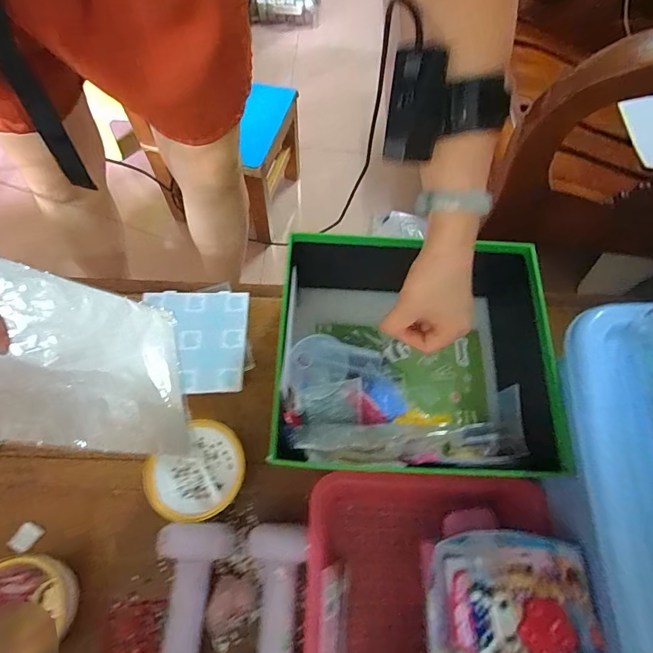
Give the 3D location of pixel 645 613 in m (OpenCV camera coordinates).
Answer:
(0.218, 0.196, 0.273)

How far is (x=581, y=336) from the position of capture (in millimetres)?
348

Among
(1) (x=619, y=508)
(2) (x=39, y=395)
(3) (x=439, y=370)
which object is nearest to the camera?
(2) (x=39, y=395)

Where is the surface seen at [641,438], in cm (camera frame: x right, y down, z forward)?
(24.3, 8.6, 30.7)

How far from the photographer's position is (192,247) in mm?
1437

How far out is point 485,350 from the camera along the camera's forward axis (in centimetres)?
53.0

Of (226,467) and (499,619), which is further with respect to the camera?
(226,467)

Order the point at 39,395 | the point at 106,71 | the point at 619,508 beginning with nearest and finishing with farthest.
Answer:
the point at 39,395 < the point at 619,508 < the point at 106,71

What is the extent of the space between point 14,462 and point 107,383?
11.67 inches

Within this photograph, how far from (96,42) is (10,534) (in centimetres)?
51.8

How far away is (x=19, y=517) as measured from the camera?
45.0 centimetres

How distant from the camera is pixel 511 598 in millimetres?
354

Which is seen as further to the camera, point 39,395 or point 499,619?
point 499,619

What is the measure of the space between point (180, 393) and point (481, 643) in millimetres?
329

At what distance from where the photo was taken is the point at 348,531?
0.453 m

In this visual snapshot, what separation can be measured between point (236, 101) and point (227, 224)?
0.215 meters

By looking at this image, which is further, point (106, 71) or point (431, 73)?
point (106, 71)

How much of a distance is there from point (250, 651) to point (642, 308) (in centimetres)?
50.2

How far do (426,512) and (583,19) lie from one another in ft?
3.919

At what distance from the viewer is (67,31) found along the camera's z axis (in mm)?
353

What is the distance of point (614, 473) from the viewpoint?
0.993 feet

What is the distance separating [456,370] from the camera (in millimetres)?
518

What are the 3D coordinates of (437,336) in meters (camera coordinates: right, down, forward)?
(0.096, 0.008, 0.345)
